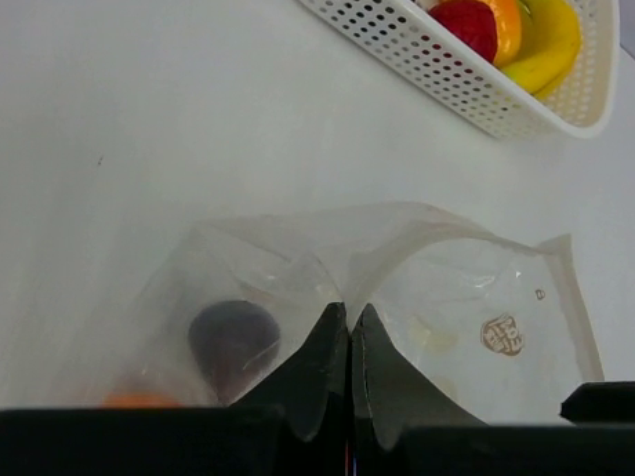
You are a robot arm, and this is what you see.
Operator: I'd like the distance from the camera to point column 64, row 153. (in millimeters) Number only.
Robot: 312
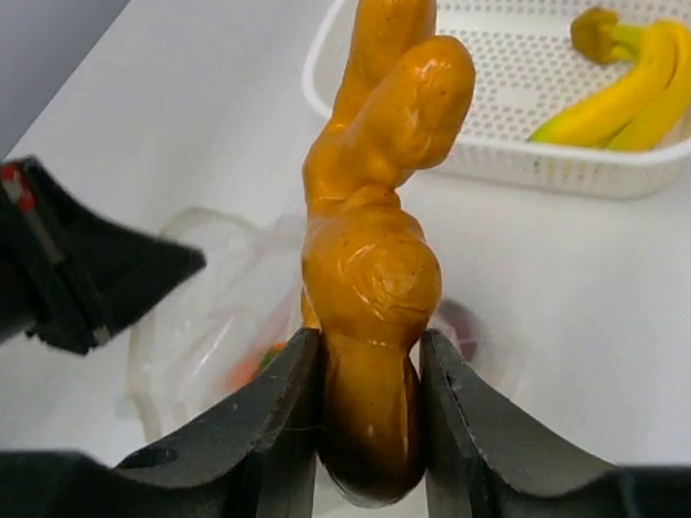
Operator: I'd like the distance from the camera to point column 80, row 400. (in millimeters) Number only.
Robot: 550
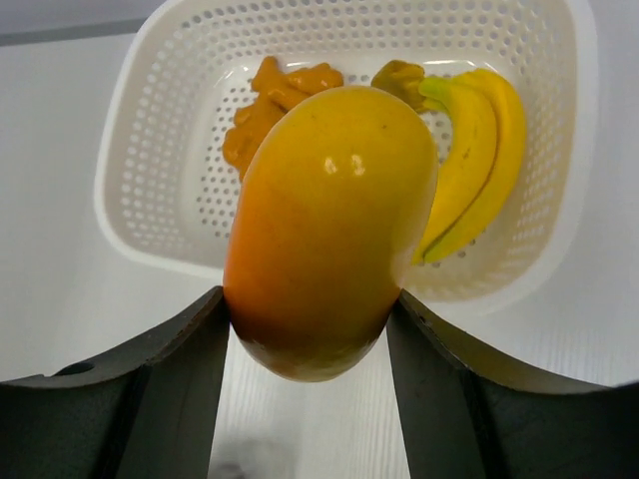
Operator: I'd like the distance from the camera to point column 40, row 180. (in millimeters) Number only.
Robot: 469
